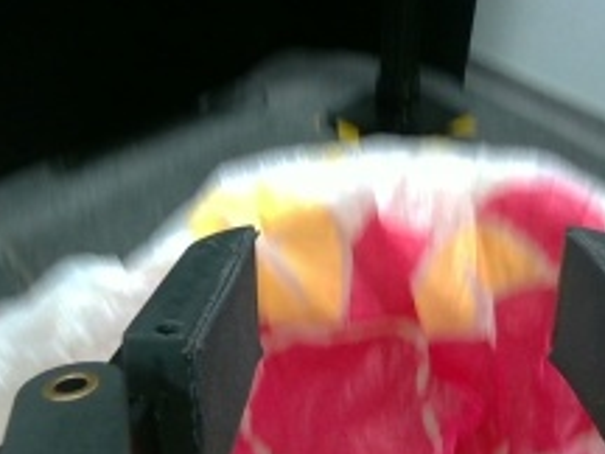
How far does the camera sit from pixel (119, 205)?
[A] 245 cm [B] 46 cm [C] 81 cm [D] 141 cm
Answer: D
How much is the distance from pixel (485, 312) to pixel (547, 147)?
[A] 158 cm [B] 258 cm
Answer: A
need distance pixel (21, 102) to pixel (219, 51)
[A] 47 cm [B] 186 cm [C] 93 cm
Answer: A
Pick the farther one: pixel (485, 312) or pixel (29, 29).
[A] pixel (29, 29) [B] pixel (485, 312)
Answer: A
